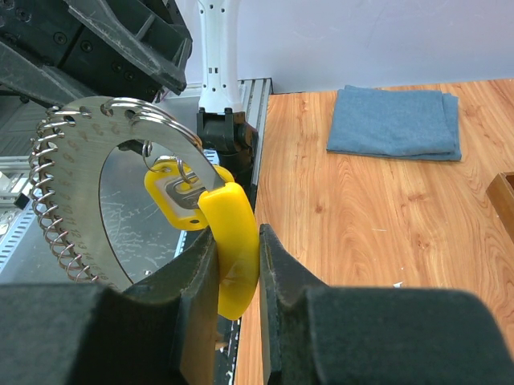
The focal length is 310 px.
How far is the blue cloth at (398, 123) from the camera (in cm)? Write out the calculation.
Actual size ≈ 23.6 cm
Endpoints: (332, 120), (457, 127)
Apparent size = √((457 − 332)² + (127 − 120)²) = 125 px
Depth = focal length × actual size / apparent size = 310 × 23.6 / 125 = 58.5 cm
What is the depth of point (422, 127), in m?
0.606
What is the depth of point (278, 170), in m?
0.625
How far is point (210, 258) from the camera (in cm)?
10.1
